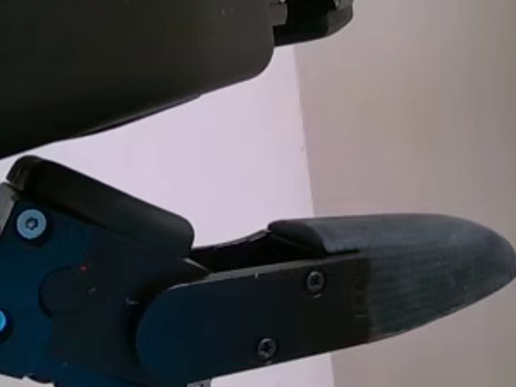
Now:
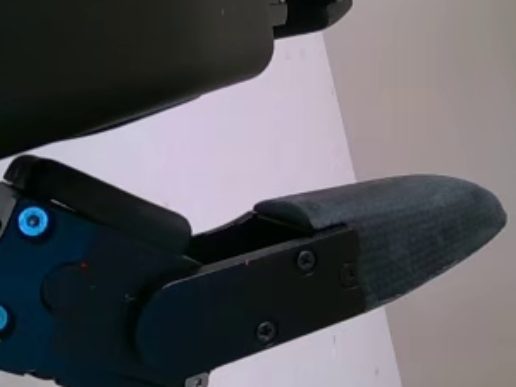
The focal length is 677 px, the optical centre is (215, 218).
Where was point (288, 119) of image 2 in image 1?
[254, 180]
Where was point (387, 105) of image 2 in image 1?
[351, 174]
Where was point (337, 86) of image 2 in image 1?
[306, 150]
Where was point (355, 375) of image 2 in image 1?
out of view
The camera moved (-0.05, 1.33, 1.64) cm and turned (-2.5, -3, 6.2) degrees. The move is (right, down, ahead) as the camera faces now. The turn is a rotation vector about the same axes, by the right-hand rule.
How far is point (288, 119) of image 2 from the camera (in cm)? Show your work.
Match in image 1: (254, 180)
Lens distortion: small
Corrected for the turn = (254, 180) rotated by (2.5, 3, -6.2) degrees = (284, 144)
Disparity in y = 144 - 119 = 25 px
Pixels from centre = 144 - 218 = -74 px
Depth = (focal length · move down - pixels from centre · move ahead) / disparity = (677 · 1.33 - (-74) · 1.64) / 25 = (900.41 - (-121.36)) / 25 = 1021.77 / 25 = 40.9 cm
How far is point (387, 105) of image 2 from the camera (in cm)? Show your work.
Match in image 1: (351, 174)
Lens distortion: small
Corrected for the turn = (351, 174) rotated by (2.5, 3, -6.2) degrees = (382, 127)
Disparity in y = 127 - 105 = 22 px
Pixels from centre = 127 - 218 = -91 px
Depth = (focal length · move down - pixels from centre · move ahead) / disparity = (677 · 1.33 - (-91) · 1.64) / 22 = (900.41 - (-149.24)) / 22 = 1049.65 / 22 = 47.7 cm
